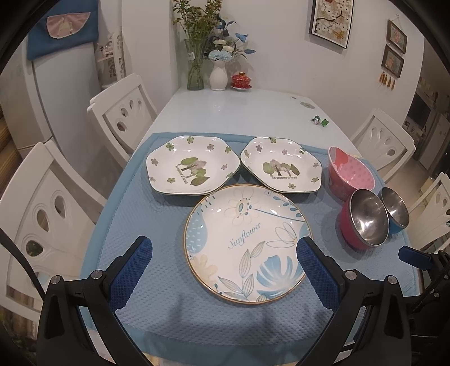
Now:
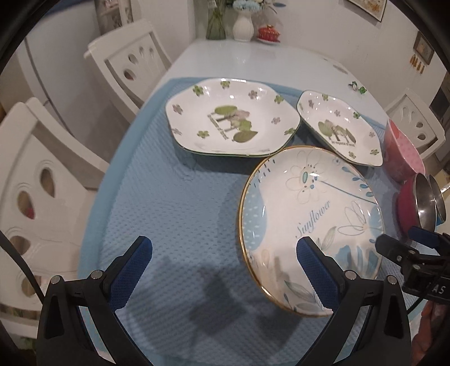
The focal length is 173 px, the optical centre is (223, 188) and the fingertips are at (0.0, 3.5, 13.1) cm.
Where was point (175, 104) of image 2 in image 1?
[153, 158]
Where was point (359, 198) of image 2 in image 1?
[290, 219]
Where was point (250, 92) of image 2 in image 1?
[208, 145]
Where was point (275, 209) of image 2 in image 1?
[214, 229]
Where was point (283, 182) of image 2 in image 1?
[222, 211]
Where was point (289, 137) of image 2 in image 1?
[227, 179]
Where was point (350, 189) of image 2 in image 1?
[281, 213]
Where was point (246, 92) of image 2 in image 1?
[205, 145]
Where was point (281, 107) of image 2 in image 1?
[229, 156]
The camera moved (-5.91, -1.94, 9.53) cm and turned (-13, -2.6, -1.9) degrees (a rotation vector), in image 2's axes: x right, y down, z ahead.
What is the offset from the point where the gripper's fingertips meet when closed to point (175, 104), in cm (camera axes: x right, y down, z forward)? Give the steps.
In image 1: (153, 158)
Lens distortion: too large to triangulate
Depth by eye ≈ 22.7 cm
Right of the camera ≈ -7.0 cm
Down from the camera ≈ -12.3 cm
From the fingertips = (right, down, depth) − fingertips = (-7.0, -12.3, 22.7) − (0.0, 3.5, 13.1) = (-7.0, -15.8, 9.6) cm
Between the fingers? no
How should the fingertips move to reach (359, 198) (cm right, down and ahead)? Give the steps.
In image 1: (290, 219)
Lens distortion: too large to triangulate
Depth by eye ≈ 18.0 cm
Right of the camera ≈ 18.5 cm
Down from the camera ≈ 1.4 cm
From the fingertips = (right, down, depth) − fingertips = (18.5, 1.4, 18.0) − (0.0, 3.5, 13.1) = (18.5, -2.1, 4.9) cm
Between the fingers? no
